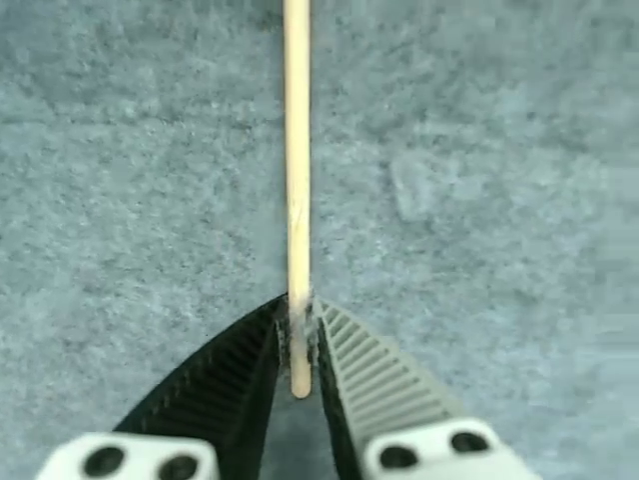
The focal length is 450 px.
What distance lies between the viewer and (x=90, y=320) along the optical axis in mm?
152

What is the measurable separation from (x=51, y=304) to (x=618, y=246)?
183 mm

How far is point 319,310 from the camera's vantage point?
0.125 meters

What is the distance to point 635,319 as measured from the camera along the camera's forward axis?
14.3 cm

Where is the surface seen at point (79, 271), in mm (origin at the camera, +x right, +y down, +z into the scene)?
(-78, 10, 147)

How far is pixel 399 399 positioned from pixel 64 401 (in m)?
0.132

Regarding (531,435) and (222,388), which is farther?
(531,435)

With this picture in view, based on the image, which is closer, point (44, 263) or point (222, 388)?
point (222, 388)

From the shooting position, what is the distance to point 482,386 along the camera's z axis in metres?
0.155

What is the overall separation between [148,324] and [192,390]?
6.5cm

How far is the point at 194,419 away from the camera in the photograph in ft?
0.281

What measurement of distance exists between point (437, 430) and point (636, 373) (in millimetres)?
110

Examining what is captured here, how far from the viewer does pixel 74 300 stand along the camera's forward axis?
0.150 m

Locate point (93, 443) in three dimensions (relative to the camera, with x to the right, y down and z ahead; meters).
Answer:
(-0.037, 0.034, 0.075)

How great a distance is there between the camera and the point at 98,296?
14.9 cm

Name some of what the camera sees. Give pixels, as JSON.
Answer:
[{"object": "chopstick", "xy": [297, 169]}]

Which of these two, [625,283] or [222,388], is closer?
[222,388]

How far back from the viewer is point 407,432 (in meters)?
0.078
